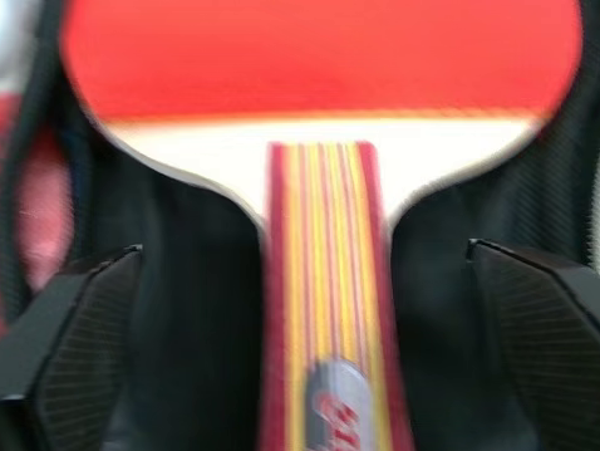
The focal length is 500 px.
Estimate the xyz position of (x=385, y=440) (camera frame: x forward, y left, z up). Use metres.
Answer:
(0.097, -0.016, -0.041)

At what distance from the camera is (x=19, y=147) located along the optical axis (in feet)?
0.449

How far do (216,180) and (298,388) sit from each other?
56mm

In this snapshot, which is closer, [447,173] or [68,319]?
[68,319]

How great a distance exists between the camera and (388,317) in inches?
4.31

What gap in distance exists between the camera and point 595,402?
7.1 centimetres

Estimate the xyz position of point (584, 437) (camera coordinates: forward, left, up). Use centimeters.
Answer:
(7.3, -4.0, -3.0)

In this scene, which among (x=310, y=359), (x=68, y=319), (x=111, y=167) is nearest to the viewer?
(x=68, y=319)

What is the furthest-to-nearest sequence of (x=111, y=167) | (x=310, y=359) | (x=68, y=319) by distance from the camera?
(x=111, y=167) > (x=310, y=359) > (x=68, y=319)

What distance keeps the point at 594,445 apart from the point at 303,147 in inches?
3.41

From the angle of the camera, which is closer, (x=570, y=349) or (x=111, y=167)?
(x=570, y=349)

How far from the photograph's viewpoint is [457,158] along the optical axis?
130mm

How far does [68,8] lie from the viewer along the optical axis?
0.487ft

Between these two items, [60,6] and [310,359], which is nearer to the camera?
[310,359]

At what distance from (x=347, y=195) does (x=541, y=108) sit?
6.0cm

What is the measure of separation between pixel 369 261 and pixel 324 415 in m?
0.035

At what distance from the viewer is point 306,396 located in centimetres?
10.0

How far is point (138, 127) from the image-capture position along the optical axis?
5.24 inches

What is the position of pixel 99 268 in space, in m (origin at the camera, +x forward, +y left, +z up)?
(0.079, 0.033, -0.007)

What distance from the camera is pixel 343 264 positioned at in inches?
4.50

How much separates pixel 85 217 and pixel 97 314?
7.2cm

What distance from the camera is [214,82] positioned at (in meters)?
0.139

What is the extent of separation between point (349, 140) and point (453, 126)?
0.092 ft
